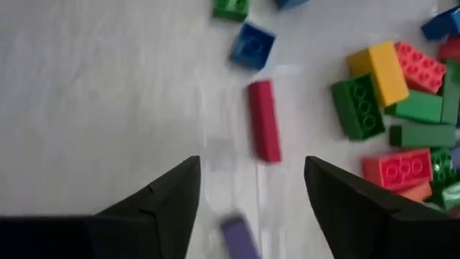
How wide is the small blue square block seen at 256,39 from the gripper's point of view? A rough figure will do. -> Approx. 3 centimetres
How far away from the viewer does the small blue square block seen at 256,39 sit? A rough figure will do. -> Approx. 21 centimetres
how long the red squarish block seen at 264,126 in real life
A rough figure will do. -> Approx. 7 centimetres
